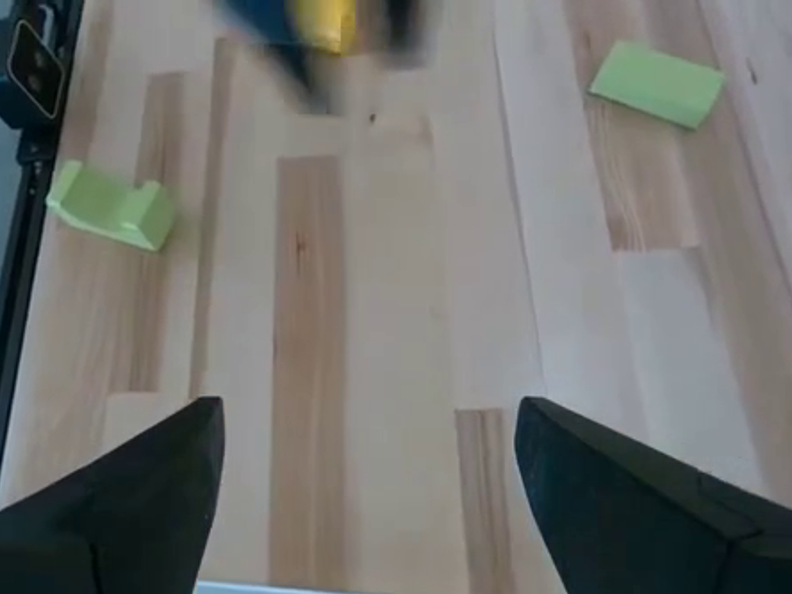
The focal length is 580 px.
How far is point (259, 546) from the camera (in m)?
0.27
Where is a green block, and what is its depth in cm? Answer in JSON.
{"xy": [113, 200], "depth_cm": 32.8}
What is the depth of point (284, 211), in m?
0.33
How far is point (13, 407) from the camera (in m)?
0.31
